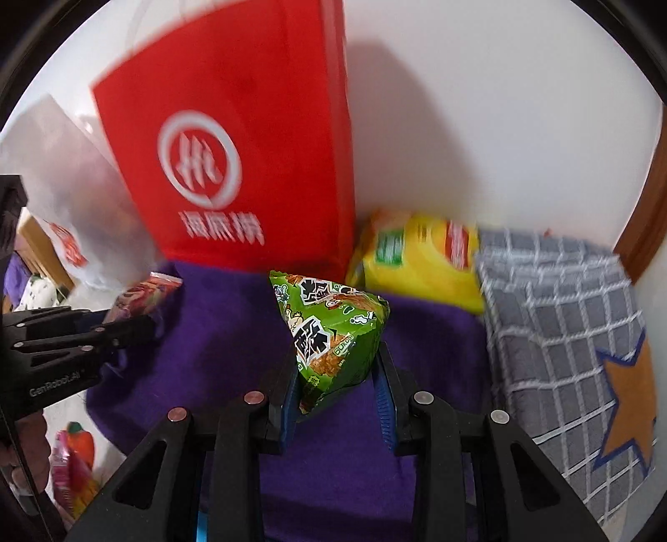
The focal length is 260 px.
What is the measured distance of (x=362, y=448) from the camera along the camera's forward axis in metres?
0.160

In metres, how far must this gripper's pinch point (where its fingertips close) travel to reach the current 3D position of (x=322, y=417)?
0.084

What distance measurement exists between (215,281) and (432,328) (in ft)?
0.719

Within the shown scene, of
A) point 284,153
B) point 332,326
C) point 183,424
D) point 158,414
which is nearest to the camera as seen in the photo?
point 183,424

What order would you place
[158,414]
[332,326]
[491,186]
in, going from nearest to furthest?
[332,326] → [158,414] → [491,186]

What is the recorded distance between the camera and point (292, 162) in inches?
5.90

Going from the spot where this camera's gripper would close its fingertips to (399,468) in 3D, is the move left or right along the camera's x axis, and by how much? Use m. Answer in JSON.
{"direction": "right", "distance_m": 0.043}

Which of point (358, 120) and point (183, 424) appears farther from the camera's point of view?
point (358, 120)

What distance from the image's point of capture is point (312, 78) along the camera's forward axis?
0.340 feet

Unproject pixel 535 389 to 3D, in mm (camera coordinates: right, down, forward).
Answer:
(140, 76, 130)

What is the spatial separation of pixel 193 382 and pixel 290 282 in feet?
0.543

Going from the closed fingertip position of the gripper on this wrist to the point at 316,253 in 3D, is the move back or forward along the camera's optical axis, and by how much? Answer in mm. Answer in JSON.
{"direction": "forward", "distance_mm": 81}

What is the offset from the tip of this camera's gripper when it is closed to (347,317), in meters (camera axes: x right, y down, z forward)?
(0.002, -0.024, -0.036)

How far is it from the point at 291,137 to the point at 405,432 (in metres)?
0.157

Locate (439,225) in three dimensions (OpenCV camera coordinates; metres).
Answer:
(0.109, -0.061, 0.258)

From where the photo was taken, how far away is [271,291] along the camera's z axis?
0.240 meters

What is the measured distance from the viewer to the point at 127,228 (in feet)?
0.767

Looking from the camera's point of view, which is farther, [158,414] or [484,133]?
[484,133]

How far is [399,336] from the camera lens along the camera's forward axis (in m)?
0.214

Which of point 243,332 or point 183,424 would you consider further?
point 243,332

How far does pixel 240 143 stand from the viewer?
0.144 m

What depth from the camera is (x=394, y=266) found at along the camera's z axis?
23.1cm

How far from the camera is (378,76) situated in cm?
18.1

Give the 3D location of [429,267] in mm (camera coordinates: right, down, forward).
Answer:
(85, -14, 231)

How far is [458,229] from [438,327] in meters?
0.119

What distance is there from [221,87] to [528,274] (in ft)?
0.986

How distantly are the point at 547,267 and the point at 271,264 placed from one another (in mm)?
283
